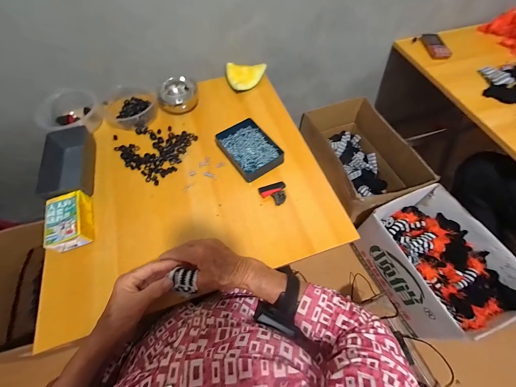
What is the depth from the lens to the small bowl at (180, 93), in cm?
63.4
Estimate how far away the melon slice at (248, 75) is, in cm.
68.8
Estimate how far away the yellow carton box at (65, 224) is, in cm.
45.8
